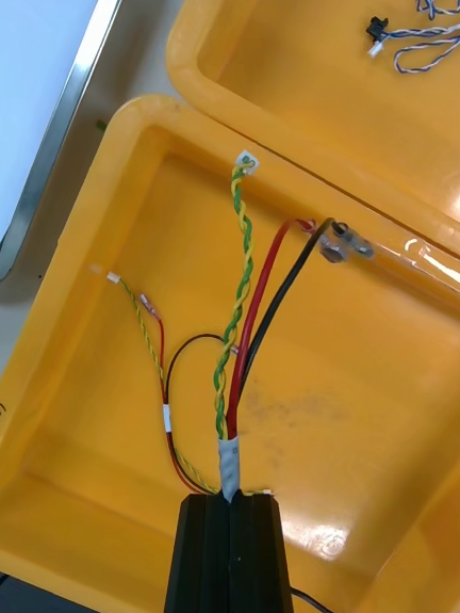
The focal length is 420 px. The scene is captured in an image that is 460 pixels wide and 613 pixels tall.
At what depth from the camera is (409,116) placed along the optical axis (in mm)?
268

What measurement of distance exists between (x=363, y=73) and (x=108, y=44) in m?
0.162

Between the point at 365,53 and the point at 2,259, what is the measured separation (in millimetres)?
264

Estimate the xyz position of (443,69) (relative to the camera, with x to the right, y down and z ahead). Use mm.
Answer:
(135, -150, 261)

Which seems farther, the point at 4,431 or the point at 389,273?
the point at 389,273

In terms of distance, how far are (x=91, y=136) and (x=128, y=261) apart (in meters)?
0.085

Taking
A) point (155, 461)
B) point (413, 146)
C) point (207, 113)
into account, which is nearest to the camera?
point (207, 113)

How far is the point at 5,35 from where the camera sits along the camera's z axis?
0.255 metres

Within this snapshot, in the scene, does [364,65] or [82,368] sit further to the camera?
[82,368]

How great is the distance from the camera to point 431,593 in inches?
11.62

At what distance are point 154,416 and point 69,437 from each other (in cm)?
6.8

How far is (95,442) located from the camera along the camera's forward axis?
1.050 ft

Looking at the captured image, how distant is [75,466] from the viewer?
1.065 feet

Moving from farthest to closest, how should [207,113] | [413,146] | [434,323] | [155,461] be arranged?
[155,461] → [434,323] → [413,146] → [207,113]

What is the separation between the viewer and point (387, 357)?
0.305 meters

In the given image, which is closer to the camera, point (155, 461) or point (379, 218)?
point (379, 218)

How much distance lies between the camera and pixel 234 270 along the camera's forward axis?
0.952 feet

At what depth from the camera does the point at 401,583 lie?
1.056 feet

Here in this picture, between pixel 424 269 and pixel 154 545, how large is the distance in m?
0.283

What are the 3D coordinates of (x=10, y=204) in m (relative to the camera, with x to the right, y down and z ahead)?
(-0.146, -0.068, 0.277)

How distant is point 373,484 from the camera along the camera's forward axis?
0.329m

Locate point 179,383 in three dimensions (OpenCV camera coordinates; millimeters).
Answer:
(-37, 56, 309)

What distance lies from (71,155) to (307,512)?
31.7 cm
